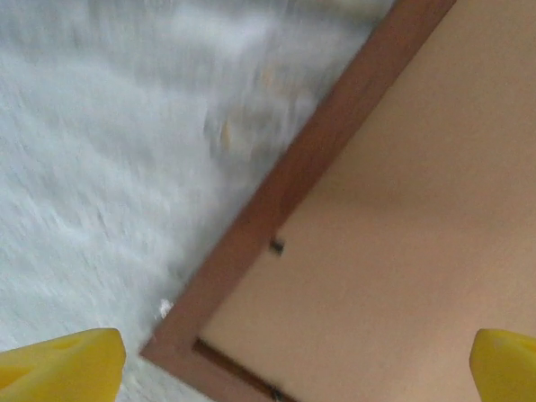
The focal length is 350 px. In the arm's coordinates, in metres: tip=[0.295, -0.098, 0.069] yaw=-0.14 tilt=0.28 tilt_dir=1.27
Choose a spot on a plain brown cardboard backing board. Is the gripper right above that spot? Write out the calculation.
Plain brown cardboard backing board: at (434, 236)
Where the gripper would land: (291, 276)
Offset right in the image ≈ 0.059 m
Offset up in the image ≈ 0.016 m
Image right, in the arm's axes = (cos(yaw), sin(yaw)) = (cos(-0.14), sin(-0.14)) = (0.990, -0.140)
Image up, in the arm's axes = (-sin(yaw), cos(yaw)) = (0.140, 0.990)
Move = offset right * image right + offset up * image up = 0.059 * (0.990, -0.140) + 0.016 * (0.140, 0.990) = (0.061, 0.008) m
Target = tip + move = (0.295, -0.098) + (0.061, 0.008) = (0.356, -0.090) m
Length of the move = sqrt(0.061^2 + 0.008^2) = 0.062 m
Lined up (within 0.02 m)? 0.062 >= 0.02, so no
